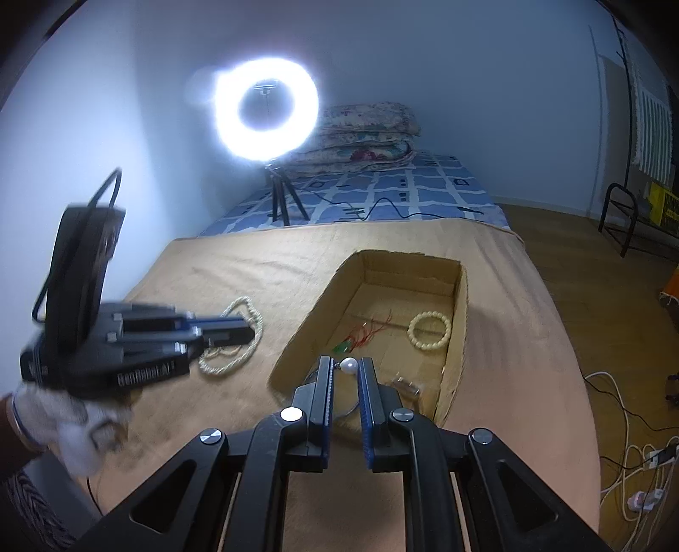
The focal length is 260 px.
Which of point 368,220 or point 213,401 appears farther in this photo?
point 368,220

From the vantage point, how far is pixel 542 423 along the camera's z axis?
0.203m

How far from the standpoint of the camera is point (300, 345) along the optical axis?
288 mm

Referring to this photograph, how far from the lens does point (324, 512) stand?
0.185 m

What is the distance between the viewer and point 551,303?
0.341 meters

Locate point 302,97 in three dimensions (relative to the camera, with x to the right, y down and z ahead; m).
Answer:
(-0.092, -0.476, 0.488)

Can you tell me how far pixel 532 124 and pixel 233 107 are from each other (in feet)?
5.472

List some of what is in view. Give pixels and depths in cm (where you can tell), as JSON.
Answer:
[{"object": "box", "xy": [461, 323], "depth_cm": 27.8}, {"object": "pearl earring", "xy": [349, 365]}, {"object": "tripod", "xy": [279, 192], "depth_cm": 64.3}, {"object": "floor", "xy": [566, 283], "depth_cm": 79.9}]

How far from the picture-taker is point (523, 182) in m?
1.311

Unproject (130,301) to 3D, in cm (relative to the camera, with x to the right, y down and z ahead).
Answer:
(-55.4, 1.5, 52.5)

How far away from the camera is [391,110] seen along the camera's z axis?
877 mm

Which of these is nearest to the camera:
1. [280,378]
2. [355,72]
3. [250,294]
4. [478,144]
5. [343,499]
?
[343,499]

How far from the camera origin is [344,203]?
80.6 centimetres

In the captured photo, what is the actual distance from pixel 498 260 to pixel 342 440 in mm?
419

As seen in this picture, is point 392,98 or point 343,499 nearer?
point 343,499

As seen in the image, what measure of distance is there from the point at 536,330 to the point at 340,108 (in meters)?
1.141

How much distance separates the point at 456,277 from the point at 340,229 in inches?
12.90

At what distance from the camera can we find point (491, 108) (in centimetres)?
106.8
